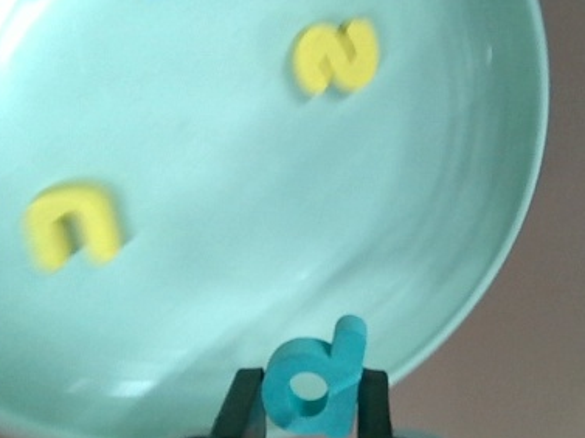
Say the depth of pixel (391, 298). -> Around 21.0 cm.
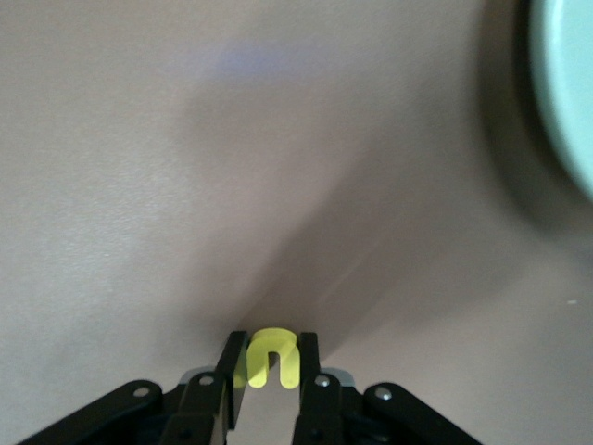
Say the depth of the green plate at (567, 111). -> Around 12.7 cm.
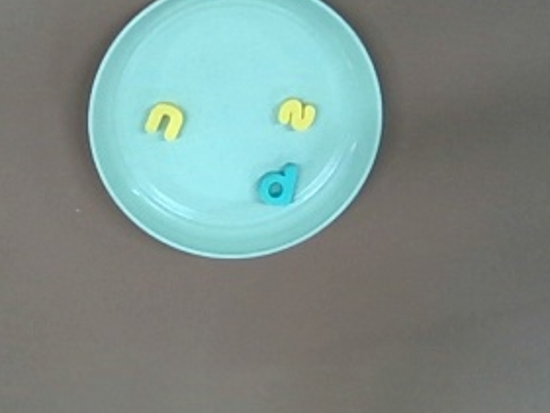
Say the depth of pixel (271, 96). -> Around 52.6 cm.
